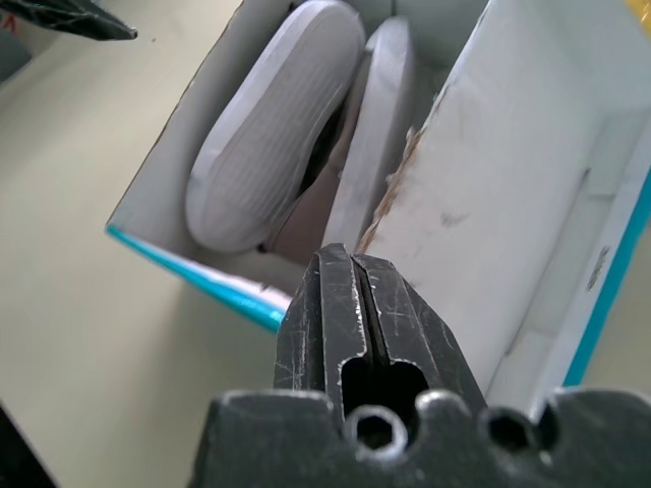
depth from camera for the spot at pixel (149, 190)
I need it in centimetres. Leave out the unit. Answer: 19.8
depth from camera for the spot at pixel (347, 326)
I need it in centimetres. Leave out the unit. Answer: 6.3
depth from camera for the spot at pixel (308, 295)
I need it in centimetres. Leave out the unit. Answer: 7.3
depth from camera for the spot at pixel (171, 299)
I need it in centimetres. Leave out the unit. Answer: 25.3
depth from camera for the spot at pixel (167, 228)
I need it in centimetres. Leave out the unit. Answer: 21.5
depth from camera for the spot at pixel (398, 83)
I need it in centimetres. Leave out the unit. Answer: 19.8
